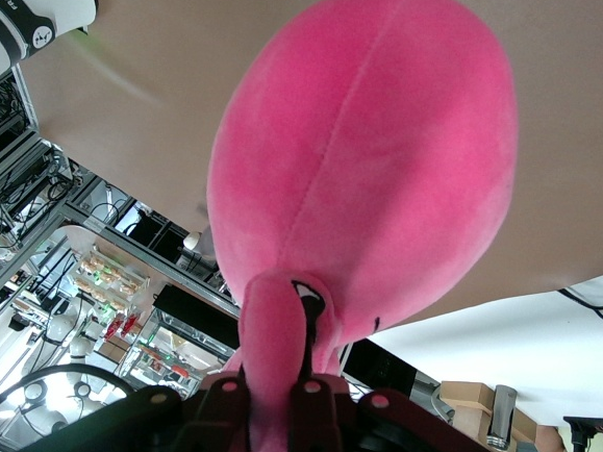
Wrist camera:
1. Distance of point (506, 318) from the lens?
91.8 centimeters
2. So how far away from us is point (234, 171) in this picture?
16.2 centimeters
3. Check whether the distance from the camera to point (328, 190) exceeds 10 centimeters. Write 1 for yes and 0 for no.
1
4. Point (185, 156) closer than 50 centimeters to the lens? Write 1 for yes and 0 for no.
0
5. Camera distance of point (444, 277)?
16.4 centimeters
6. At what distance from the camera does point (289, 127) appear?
15.5 centimeters
